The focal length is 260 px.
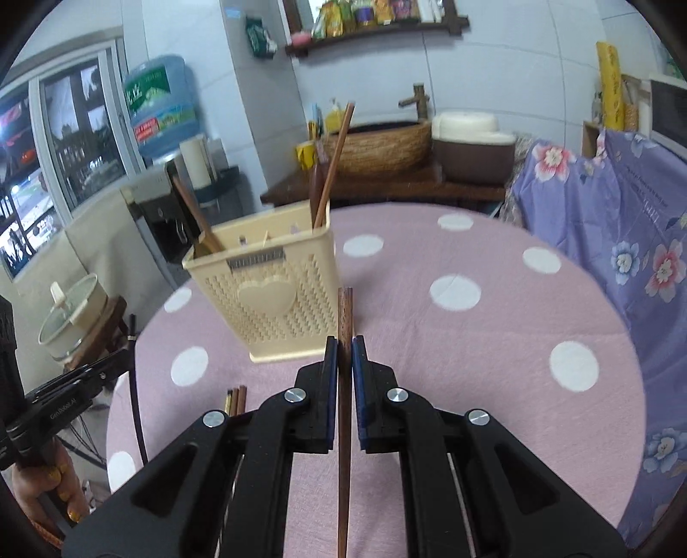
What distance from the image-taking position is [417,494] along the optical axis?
0.125 ft

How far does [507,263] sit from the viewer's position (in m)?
0.354

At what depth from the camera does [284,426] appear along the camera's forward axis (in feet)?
0.198

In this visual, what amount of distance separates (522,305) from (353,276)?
25.1 centimetres

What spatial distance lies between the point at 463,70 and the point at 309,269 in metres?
1.069

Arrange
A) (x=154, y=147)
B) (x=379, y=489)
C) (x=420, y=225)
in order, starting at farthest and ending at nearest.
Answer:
(x=154, y=147), (x=420, y=225), (x=379, y=489)

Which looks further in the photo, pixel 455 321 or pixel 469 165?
pixel 469 165

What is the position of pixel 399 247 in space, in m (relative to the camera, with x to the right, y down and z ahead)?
(0.093, -0.051, 0.443)

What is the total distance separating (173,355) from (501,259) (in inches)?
20.98

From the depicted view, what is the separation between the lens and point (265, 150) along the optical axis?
2.861ft

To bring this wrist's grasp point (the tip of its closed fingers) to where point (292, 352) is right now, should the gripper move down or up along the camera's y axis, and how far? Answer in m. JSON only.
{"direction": "down", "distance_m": 0.052}

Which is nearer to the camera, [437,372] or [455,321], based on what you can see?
[437,372]

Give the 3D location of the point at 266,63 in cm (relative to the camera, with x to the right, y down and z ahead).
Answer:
(-30.9, -84.9, 76.1)

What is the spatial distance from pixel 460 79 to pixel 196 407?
4.067 feet

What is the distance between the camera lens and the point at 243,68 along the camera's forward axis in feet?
2.187

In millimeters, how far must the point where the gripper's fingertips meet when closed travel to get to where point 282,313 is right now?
139

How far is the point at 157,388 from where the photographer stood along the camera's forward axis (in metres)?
0.283

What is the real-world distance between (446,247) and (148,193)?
3.172 ft

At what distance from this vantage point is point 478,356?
0.820 feet

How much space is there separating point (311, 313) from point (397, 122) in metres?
0.915

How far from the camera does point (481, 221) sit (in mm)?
460

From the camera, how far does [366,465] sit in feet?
0.612

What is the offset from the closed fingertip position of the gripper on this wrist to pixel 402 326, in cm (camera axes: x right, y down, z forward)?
(6.8, 2.3, 17.8)

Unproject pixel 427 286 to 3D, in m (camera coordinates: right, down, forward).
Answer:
(0.115, 0.014, 0.352)

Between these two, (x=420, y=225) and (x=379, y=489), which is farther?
(x=420, y=225)

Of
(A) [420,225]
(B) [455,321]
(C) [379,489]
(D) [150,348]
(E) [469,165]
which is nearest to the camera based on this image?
(C) [379,489]

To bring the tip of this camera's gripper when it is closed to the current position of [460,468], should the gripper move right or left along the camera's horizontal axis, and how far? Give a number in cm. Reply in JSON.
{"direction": "right", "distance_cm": 3.0}
